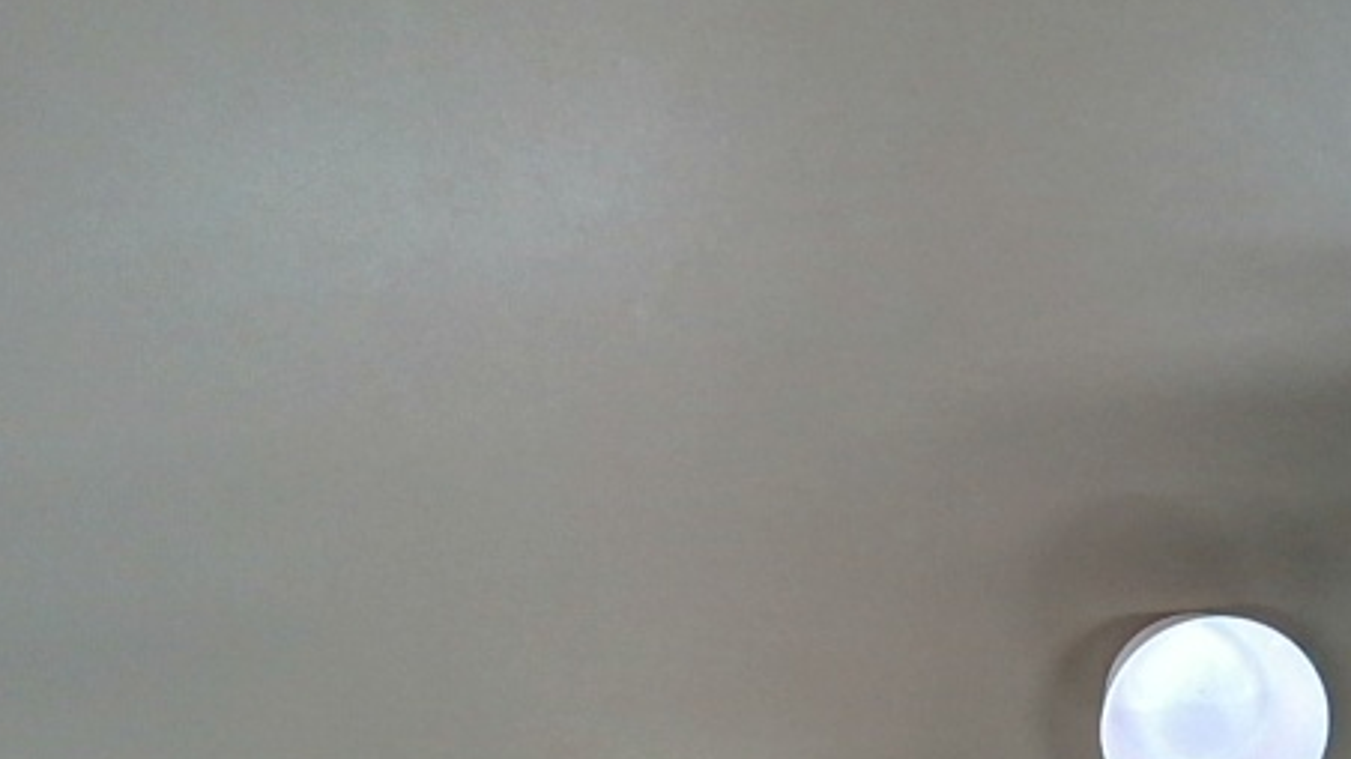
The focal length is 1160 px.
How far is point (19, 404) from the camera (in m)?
0.63
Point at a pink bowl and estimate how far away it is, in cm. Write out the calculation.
Location: (1212, 724)
Endpoints: (1101, 726), (1331, 726)
Span in pixels = 1331 − 1101 = 230 px
True span ≈ 12.3 cm
Depth = focal length × true span ÷ span in pixels = 1160 × 12.3 ÷ 230 = 62.0 cm
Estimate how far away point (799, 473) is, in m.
0.63
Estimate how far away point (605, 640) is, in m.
0.64
